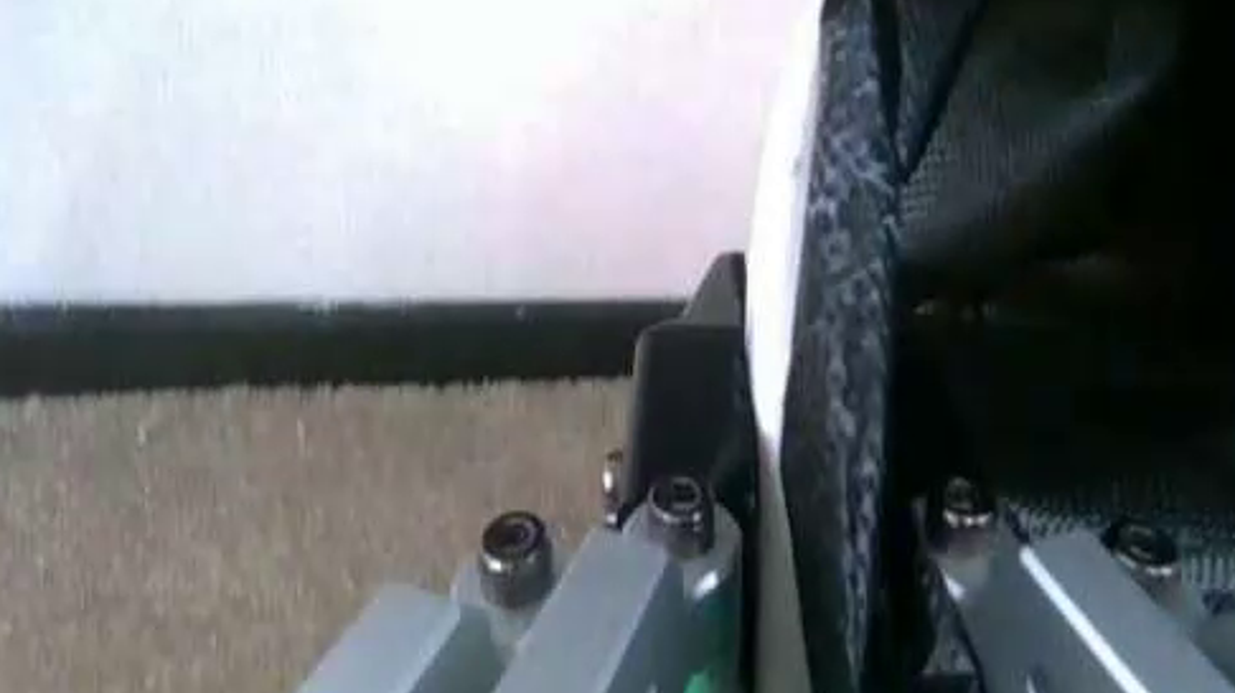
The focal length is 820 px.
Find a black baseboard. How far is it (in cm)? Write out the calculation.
Position in the image: (80, 349)
Opposite edges: (285, 305), (288, 383)
Size in the image = sqrt((288 - 285)^2 + (383 - 305)^2) = 78 px
Actual size: about 4.2 cm
Distance from the camera = focal length * actual size / size in the image = 820 * 4.2 / 78 = 44.2 cm
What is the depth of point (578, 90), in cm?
40.8
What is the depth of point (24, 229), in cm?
38.1
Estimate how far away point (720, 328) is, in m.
0.116
